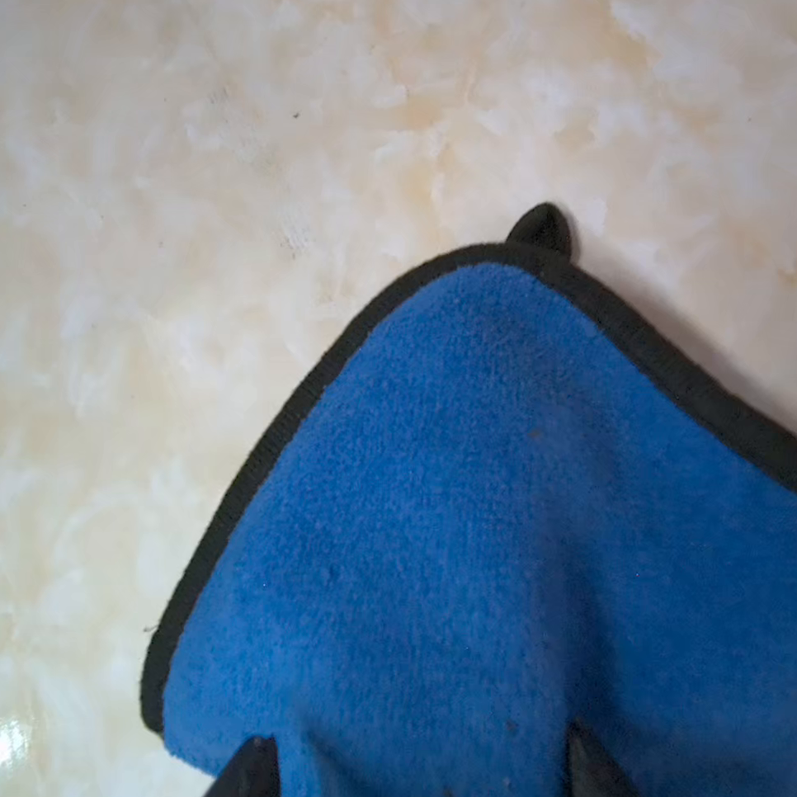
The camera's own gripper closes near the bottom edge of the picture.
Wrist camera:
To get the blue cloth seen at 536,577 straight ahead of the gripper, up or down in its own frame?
up
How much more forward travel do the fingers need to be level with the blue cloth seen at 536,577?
0.6 in
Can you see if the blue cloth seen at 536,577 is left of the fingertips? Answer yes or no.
no
